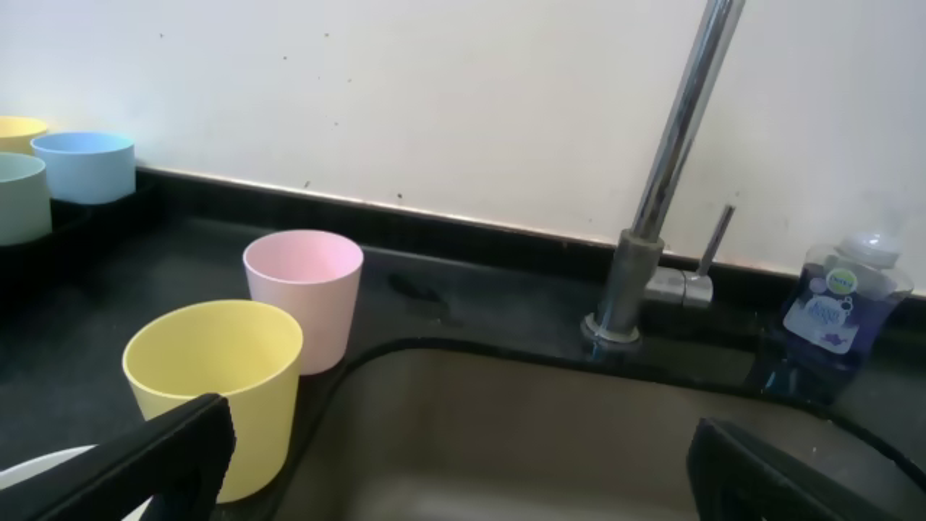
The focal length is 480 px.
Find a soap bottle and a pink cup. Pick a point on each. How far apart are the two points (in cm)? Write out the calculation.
Soap bottle: at (854, 287), depth: about 40.5 cm
Pink cup: at (304, 262), depth: about 34.4 cm
Offset in the image plane: about 45.3 cm
Depth offset = 40.5 - 34.4 = 6.1 cm
Distance = sqrt(offset in the image plane^2 + depth offset^2) = sqrt(45.3^2 + 6.1^2) = 45.7 cm
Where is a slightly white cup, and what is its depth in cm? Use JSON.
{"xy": [23, 188], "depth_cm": 35.5}
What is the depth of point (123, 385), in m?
0.304
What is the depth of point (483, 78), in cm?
44.1
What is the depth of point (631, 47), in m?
0.421
